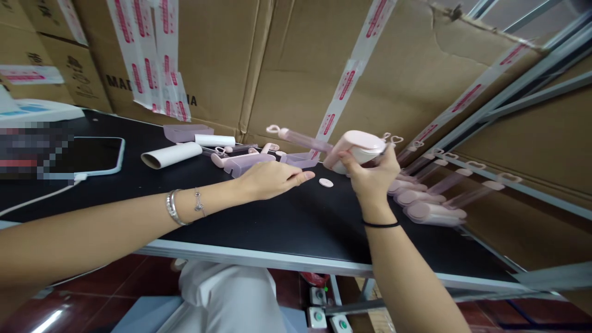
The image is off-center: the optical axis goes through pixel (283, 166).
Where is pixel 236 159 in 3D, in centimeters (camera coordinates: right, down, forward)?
(-9.7, -1.8, 30.3)

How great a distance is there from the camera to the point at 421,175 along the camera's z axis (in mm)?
441

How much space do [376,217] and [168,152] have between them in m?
0.383

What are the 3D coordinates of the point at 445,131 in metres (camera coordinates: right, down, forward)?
(0.509, -0.140, 0.461)

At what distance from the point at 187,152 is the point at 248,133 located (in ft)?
0.704

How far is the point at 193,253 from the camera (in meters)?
0.174

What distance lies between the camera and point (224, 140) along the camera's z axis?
39.8 centimetres

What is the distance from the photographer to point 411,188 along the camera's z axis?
0.431 metres

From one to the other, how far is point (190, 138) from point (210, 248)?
33.6 cm

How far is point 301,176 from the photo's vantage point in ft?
0.710

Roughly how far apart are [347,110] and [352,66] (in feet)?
0.417

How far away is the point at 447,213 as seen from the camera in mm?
329

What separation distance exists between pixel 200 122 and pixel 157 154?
9.47 inches

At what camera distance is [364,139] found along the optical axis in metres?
0.196

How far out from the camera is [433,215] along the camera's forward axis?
324 millimetres

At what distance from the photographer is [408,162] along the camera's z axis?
0.505 m

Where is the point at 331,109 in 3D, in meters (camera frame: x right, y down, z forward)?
(0.140, -0.214, 0.425)
